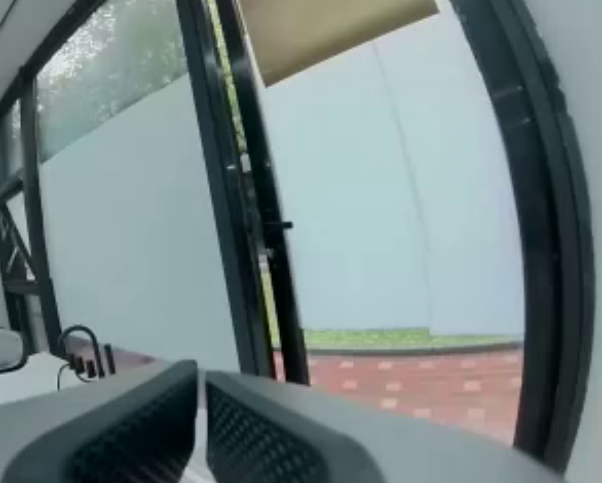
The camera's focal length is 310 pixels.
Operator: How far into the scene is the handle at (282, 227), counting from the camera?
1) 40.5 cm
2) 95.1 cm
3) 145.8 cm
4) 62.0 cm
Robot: 2)
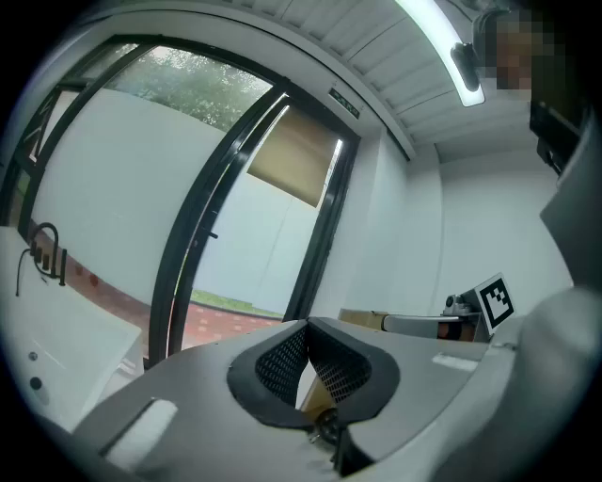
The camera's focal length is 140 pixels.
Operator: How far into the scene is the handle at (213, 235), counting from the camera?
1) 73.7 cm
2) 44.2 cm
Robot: 1)
